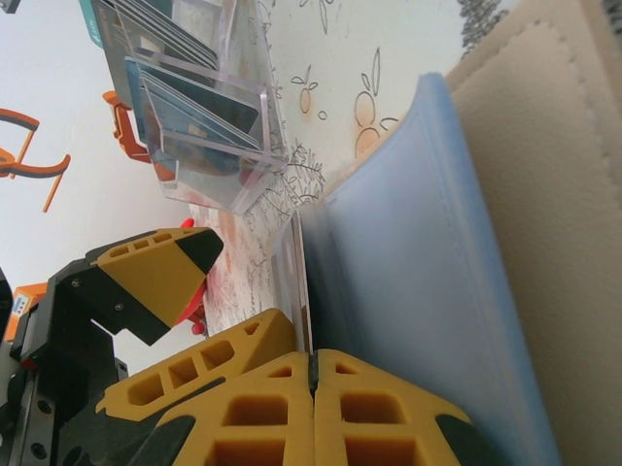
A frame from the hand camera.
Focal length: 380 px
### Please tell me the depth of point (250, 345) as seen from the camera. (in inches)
Approximately 4.9 in

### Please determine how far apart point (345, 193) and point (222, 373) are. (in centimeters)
Approximately 6.5 cm

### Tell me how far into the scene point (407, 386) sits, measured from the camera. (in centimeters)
Approximately 7.2 cm

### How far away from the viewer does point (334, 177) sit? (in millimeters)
Approximately 117 mm

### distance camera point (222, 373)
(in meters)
Approximately 0.115 m

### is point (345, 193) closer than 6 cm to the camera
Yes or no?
No

